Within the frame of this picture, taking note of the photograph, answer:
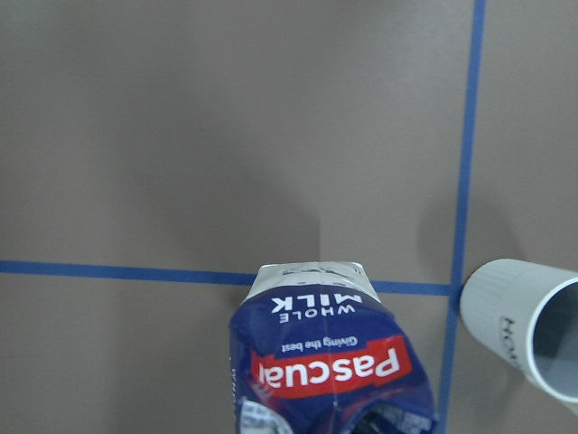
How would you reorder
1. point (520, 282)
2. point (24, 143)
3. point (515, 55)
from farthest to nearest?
point (515, 55) > point (24, 143) > point (520, 282)

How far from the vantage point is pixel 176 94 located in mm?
331

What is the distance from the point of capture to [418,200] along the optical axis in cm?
35.4

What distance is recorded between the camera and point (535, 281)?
0.289m

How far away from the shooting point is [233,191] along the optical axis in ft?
1.115

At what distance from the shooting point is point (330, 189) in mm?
347

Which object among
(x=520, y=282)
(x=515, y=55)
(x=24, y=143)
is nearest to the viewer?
(x=520, y=282)

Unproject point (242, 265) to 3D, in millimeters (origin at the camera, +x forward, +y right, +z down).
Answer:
(344, -38, 38)

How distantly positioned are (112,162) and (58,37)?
0.103 metres

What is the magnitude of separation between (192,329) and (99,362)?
0.078 m

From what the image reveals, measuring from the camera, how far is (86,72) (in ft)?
1.064

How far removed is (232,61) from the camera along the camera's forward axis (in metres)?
0.334

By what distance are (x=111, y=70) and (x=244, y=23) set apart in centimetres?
11.0

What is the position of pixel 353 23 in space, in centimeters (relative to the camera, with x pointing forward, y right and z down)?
(34.1, 5.2, -15.9)

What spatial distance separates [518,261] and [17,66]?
1.400 ft

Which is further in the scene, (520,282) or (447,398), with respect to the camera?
(447,398)

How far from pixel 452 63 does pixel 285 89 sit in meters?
0.141

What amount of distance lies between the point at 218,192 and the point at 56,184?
125mm

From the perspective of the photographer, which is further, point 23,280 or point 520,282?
point 23,280

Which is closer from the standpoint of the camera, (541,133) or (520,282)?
(520,282)

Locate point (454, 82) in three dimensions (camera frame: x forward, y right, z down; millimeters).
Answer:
(351, 138, -114)

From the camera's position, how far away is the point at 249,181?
0.341 metres

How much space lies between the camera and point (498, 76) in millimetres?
354
